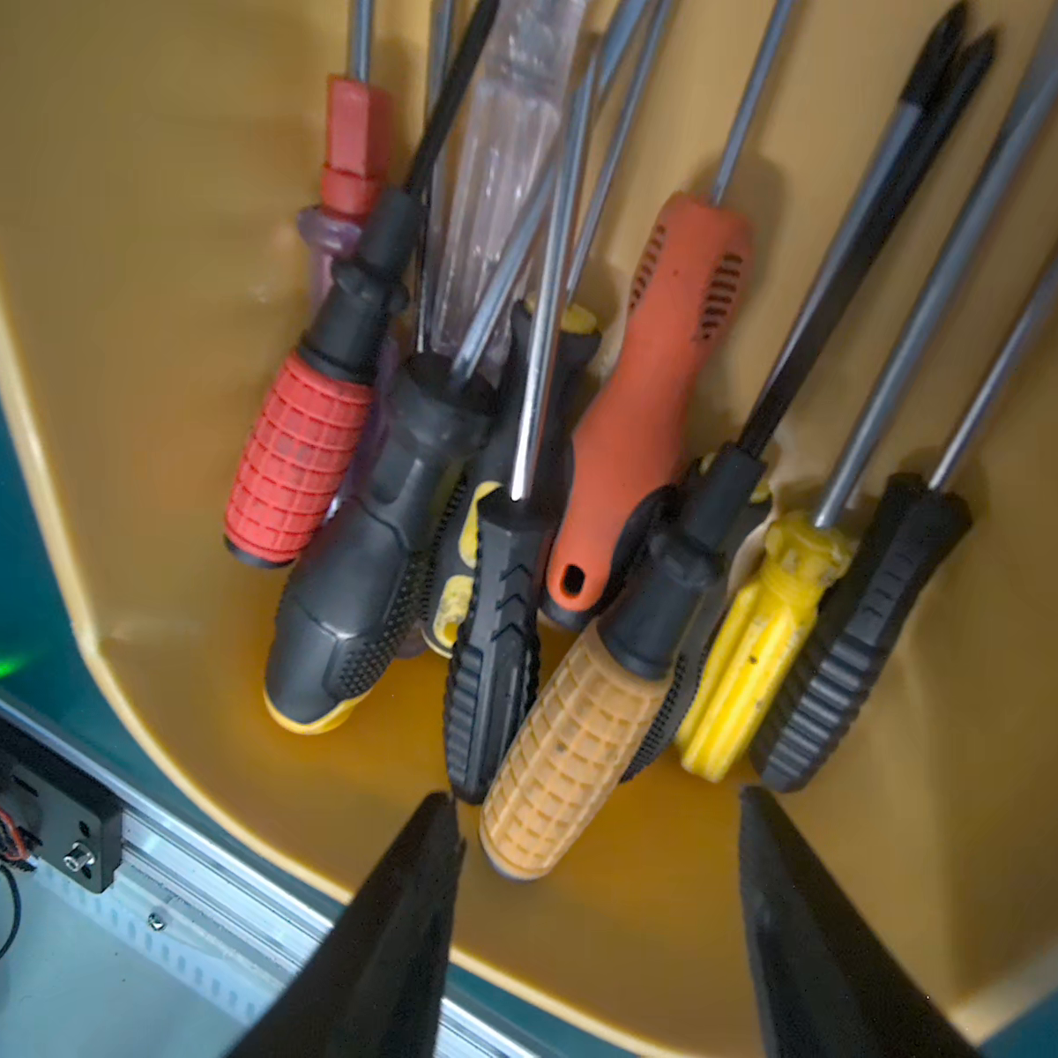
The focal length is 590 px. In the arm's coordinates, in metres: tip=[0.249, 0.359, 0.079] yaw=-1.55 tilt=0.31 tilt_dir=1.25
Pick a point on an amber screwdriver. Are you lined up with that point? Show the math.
Amber screwdriver: at (573, 761)
Where the gripper would land: (614, 765)
Error right in the picture ≈ -0.007 m
Error up in the picture ≈ 0.000 m
Picture right, in the arm's axes = (cos(yaw), sin(yaw)) = (cos(-1.55), sin(-1.55)) = (0.021, -1.000)
Picture up, in the arm's axes = (-sin(yaw), cos(yaw)) = (1.000, 0.021)
Move = error right * picture right + error up * picture up = -0.007 * (0.021, -1.000) + 0.000 * (1.000, 0.021) = (0.000, 0.007) m
New position = tip + move = (0.249, 0.359) + (0.000, 0.007) = (0.249, 0.366) m
Length of the move = sqrt(0.000^2 + 0.007^2) = 0.007 m
Lined up (within 0.02 m)? 0.007 < 0.02, so yes
